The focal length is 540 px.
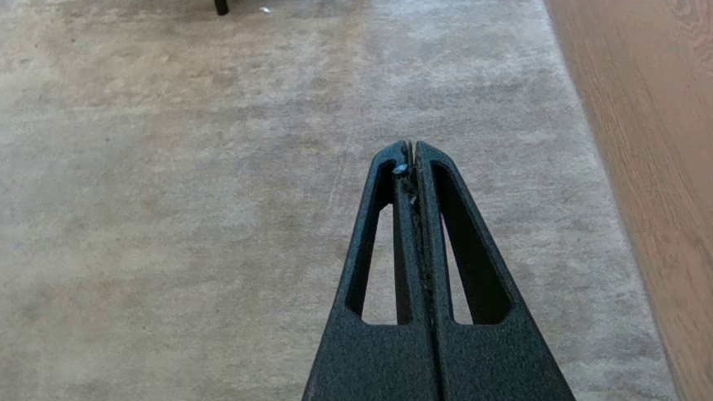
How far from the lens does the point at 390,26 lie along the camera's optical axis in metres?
1.18

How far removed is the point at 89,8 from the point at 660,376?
1.43m

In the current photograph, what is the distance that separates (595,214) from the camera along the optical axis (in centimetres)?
85.6

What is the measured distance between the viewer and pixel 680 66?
3.426 ft

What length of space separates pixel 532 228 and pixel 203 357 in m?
0.55

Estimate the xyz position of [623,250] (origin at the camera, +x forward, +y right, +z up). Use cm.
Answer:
(81.6, 41.7, -7.9)

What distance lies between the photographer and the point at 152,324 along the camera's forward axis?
31.77 inches

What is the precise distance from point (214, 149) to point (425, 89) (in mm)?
434

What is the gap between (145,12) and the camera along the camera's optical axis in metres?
1.28

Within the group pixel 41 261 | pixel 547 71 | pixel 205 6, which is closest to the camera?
pixel 41 261

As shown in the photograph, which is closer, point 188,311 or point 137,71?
point 188,311

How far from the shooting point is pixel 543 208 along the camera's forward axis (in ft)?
2.86

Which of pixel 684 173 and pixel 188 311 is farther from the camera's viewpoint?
pixel 684 173

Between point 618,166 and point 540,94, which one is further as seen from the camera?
point 540,94

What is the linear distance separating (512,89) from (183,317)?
0.74 m

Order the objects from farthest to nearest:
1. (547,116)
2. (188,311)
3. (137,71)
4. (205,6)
1. (205,6)
2. (137,71)
3. (547,116)
4. (188,311)

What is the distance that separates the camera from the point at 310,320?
792 mm

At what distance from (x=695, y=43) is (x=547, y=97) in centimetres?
37.4

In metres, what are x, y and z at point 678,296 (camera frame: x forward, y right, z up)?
(0.768, 0.476, -0.142)

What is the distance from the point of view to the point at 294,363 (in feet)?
2.47

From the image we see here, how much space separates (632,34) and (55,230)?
1212 millimetres

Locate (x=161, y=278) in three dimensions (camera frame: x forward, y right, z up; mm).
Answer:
(852, -316, -127)

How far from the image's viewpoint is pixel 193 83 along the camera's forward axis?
1.12 meters
